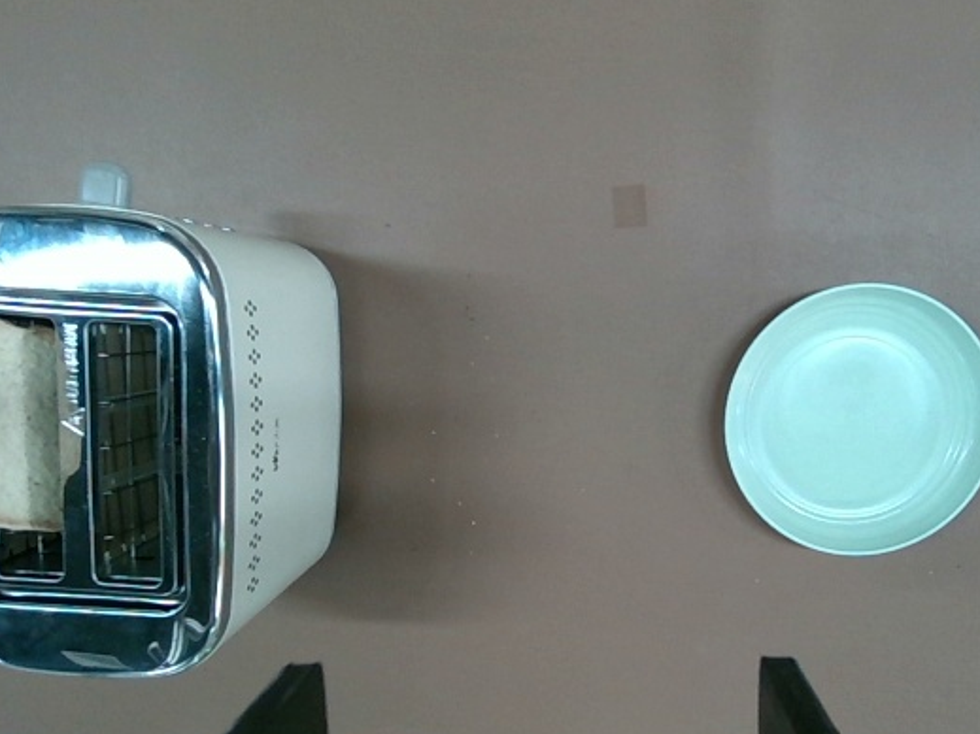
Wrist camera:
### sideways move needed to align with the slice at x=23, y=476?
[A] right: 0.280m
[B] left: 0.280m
B

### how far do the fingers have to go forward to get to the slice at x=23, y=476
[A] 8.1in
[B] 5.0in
A

